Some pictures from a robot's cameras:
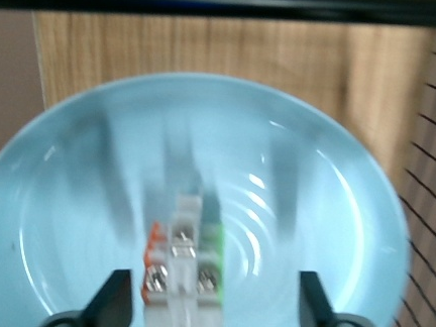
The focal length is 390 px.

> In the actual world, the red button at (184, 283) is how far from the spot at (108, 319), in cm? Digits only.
3.2
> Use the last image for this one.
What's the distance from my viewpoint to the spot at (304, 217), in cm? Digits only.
17.1
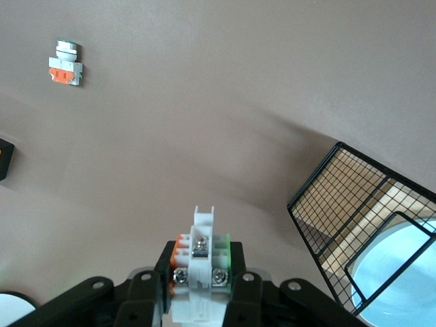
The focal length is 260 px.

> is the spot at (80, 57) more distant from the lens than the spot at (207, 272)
Yes.
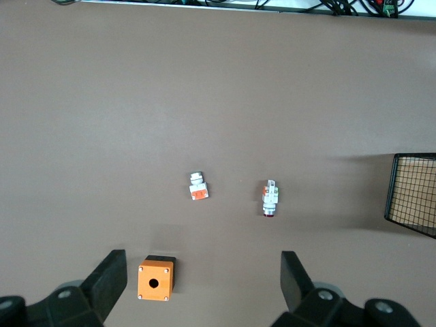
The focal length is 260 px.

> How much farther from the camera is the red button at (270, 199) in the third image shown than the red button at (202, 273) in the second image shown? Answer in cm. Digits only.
46.8
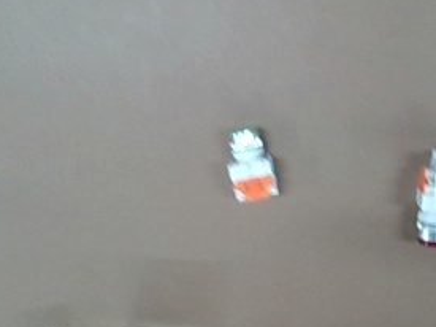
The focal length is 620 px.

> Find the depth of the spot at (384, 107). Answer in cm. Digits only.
54.7
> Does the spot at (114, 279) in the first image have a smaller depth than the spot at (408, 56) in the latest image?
Yes.
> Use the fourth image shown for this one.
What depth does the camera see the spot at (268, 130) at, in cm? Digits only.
56.8
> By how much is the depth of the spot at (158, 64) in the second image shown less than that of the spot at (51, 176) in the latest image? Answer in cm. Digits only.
18.5
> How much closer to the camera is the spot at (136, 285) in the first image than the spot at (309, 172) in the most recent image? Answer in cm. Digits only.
37.6
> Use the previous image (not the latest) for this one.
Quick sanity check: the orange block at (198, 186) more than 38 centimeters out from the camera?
Yes.
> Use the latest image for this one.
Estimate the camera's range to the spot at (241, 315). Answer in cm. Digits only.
60.1
